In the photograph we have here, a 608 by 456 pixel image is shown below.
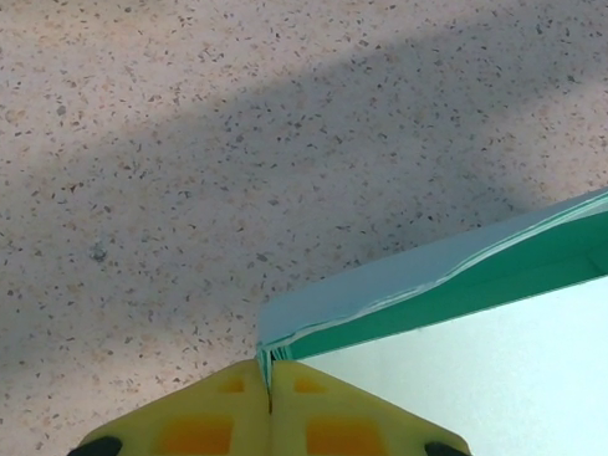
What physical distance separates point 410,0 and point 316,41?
0.059 meters

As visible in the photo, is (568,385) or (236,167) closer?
(568,385)

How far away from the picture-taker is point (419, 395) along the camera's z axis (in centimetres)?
11.1

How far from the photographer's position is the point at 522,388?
4.49 inches

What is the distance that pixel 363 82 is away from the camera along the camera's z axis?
0.245 m

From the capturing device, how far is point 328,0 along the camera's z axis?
25.2 centimetres

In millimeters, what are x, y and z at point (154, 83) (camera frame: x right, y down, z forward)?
(-73, -70, 229)

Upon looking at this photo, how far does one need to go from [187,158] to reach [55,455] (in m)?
0.137

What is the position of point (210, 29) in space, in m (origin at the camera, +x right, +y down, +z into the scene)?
(-0.047, -0.101, 0.239)

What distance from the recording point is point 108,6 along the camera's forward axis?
9.20 inches

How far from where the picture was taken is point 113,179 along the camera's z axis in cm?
21.6

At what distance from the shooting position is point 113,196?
8.44 inches

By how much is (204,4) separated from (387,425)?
232mm

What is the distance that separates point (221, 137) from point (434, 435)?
0.185 meters

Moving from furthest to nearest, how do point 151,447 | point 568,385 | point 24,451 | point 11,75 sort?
point 11,75 > point 24,451 > point 568,385 > point 151,447

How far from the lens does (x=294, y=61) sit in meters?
0.241

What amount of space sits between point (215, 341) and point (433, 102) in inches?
6.20

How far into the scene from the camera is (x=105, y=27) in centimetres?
23.1

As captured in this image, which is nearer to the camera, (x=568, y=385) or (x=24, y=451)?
(x=568, y=385)

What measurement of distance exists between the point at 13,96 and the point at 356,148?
166 mm

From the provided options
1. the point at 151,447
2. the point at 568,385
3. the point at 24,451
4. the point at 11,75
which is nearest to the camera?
the point at 151,447

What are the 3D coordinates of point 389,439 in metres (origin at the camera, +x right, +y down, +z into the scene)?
(0.011, 0.028, 0.066)

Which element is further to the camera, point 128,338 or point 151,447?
point 128,338
